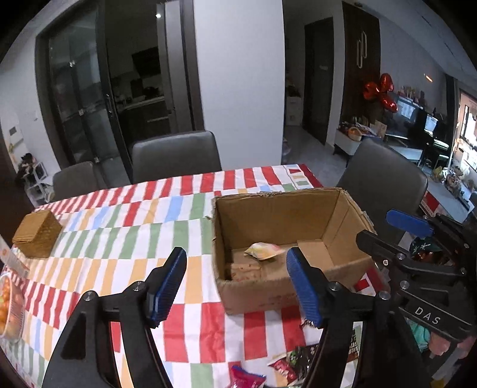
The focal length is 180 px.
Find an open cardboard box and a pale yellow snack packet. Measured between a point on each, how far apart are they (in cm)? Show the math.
Open cardboard box: at (337, 215), depth: about 31.3 cm
Pale yellow snack packet: at (264, 251), depth: about 34.4 cm
Difference in the image plane: about 15.6 cm
Depth difference = 34.4 - 31.3 = 3.1 cm
Distance = sqrt(difference in the image plane^2 + depth difference^2) = sqrt(15.6^2 + 3.1^2) = 15.9 cm
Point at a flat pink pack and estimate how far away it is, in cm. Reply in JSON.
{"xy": [246, 270], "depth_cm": 33.0}
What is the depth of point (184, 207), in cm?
50.1
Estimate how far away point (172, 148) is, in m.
0.689
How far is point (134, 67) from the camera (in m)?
2.302
